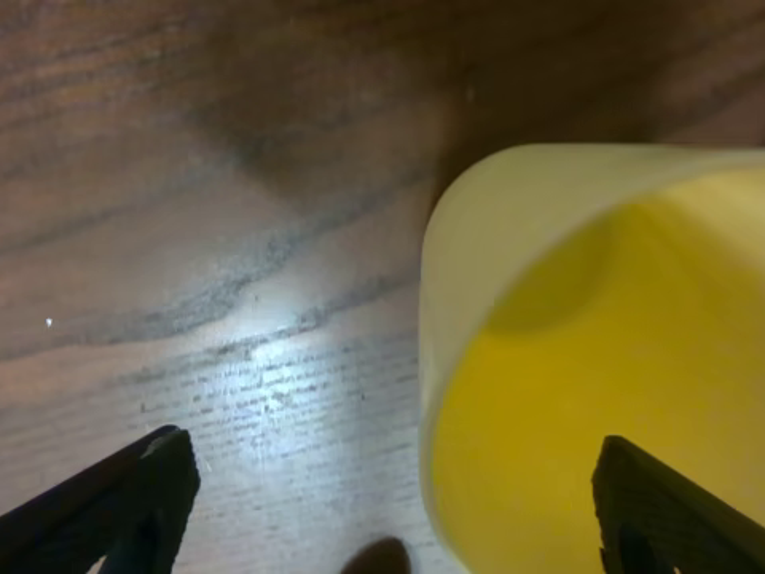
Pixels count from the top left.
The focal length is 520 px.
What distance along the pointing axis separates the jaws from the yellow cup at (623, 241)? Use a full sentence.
The remaining forward travel before the fingers are even with the yellow cup at (623, 241) is 61 mm.
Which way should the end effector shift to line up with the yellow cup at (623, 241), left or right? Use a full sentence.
The yellow cup at (623, 241) lies to the gripper's right.
